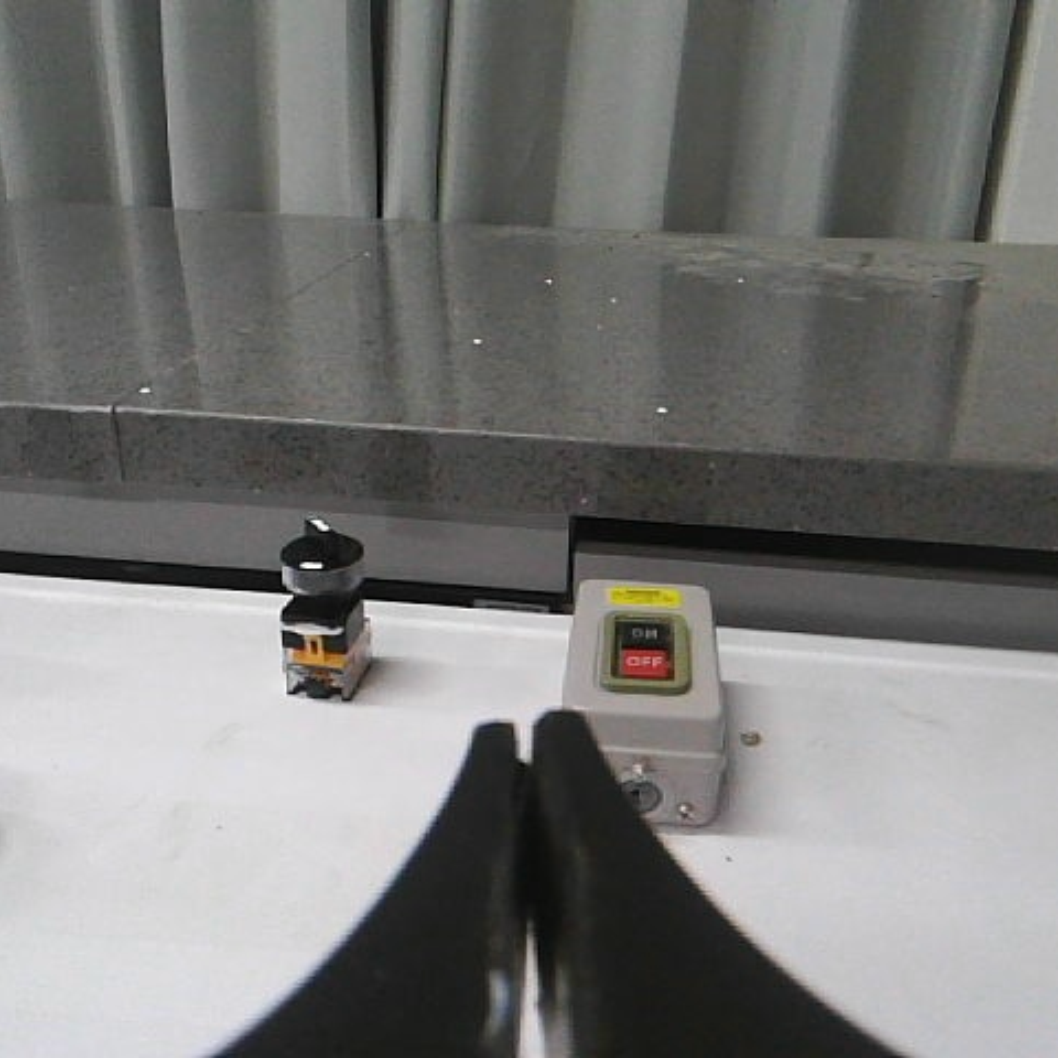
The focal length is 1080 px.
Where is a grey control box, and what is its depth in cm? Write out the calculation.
Location: (642, 662)
Edges: (563, 703), (721, 703)
Span in pixels = 721 - 563 = 158 px
True span ~ 5.6 cm
Depth = focal length * true span / span in pixels = 1080 * 5.6 / 158 = 38.3 cm
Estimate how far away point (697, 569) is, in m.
0.526
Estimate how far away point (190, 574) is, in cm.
57.1
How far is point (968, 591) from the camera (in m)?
0.510
